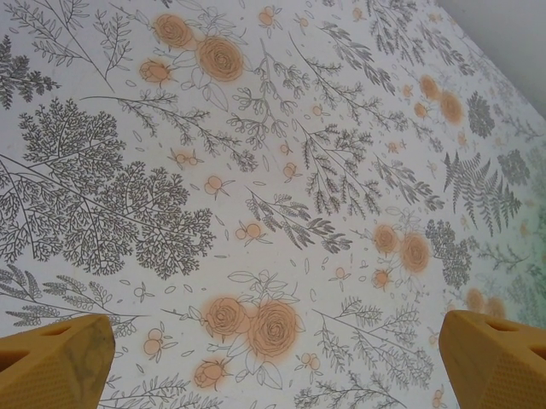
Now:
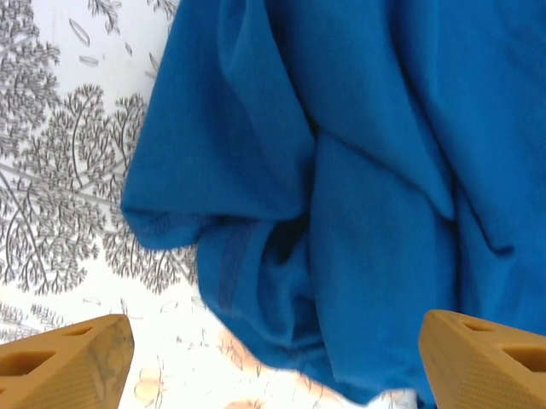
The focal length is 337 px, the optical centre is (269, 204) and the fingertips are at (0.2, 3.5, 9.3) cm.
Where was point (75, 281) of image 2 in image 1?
[117, 269]
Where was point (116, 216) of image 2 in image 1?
[145, 232]
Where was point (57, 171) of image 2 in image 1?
[116, 204]
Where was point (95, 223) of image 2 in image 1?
[133, 235]
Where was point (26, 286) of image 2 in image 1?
[88, 269]
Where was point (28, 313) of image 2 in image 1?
[87, 287]
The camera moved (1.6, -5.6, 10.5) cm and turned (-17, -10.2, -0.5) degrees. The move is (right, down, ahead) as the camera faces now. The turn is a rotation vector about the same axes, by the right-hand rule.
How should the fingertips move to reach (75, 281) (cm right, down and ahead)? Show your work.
Same point in image 1: (117, 269)
Lens distortion: small
Corrected for the turn = (117, 269) rotated by (17, 10.2, 0.5) degrees = (186, 166)
Parallax in y = 166 - 281 = -115 px
Pixels from centre = 166 - 204 = -38 px
Depth = (focal length * move down - pixels from centre * move ahead) / parallax = (337 * (-5.6) - (-38) * 10.5) / (-115) = (-1887.2 - (-399)) / (-115) = -1488.2 / (-115) = 12.9 cm
Right of the camera = (x - centre x) * depth / focal length = (75 - 269) * 12.9 / 337 = -7.4 cm
Down from the camera = (y - centre y) * depth / focal length = (281 - 204) * 12.9 / 337 = 2.9 cm
Offset = (right, down, depth) - fingertips = (-7.4, 2.9, 12.9) - (0.2, 3.5, 9.3) = (-7.6, -0.6, 3.6) cm
Would closing now pinch that exact spot? no
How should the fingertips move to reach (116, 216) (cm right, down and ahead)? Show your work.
Same point in image 1: (145, 232)
Lens distortion: small
Corrected for the turn = (145, 232) rotated by (17, 10.2, 0.5) degrees = (208, 131)
Parallax in x = 208 - 116 = 92 px
Pixels from centre = 208 - 269 = -61 px
Depth = (focal length * move right - pixels from centre * move ahead) / parallax = (337 * 1.6 - (-61) * 10.5) / 92 = (539.2 - (-640.5)) / 92 = 1179.7 / 92 = 12.8 cm
Right of the camera = (x - centre x) * depth / focal length = (116 - 269) * 12.8 / 337 = -5.8 cm
Down from the camera = (y - centre y) * depth / focal length = (216 - 204) * 12.8 / 337 = 0.5 cm
Offset = (right, down, depth) - fingertips = (-5.8, 0.5, 12.8) - (0.2, 3.5, 9.3) = (-6.0, -3.0, 3.5) cm
Would closing now pinch that exact spot? no
